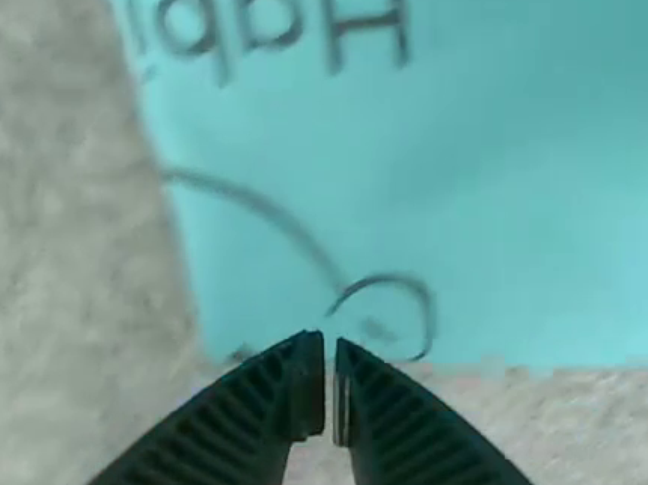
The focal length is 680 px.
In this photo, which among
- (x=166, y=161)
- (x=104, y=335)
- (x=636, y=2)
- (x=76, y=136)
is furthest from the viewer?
(x=104, y=335)

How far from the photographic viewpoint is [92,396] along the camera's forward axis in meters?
0.220

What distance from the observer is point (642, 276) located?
164 millimetres

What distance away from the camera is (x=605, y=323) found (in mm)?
171

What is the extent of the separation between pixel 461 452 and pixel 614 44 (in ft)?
0.300

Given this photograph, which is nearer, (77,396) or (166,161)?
(166,161)

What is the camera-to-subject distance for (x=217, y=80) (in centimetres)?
14.3

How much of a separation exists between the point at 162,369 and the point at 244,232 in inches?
2.87

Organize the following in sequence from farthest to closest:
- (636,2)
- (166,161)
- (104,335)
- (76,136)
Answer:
(104,335)
(76,136)
(166,161)
(636,2)

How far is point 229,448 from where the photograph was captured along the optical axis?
101 mm

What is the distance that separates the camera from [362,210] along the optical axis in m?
0.154

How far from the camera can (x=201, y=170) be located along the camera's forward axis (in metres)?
0.152

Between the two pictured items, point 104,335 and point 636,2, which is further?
point 104,335

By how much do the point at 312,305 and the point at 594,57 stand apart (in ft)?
0.277

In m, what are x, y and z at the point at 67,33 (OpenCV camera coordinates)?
(-0.059, -0.048, 0.162)

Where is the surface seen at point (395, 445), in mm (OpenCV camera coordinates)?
(11, 31, 102)

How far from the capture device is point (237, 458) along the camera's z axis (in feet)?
0.324

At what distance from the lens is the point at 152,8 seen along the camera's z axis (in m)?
0.139

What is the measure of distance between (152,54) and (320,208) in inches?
1.86

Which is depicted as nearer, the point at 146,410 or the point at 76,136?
the point at 76,136

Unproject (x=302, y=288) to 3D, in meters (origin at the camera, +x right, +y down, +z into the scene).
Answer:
(-0.005, 0.011, 0.164)

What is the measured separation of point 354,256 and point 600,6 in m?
0.075

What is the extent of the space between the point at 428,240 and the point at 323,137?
35 mm
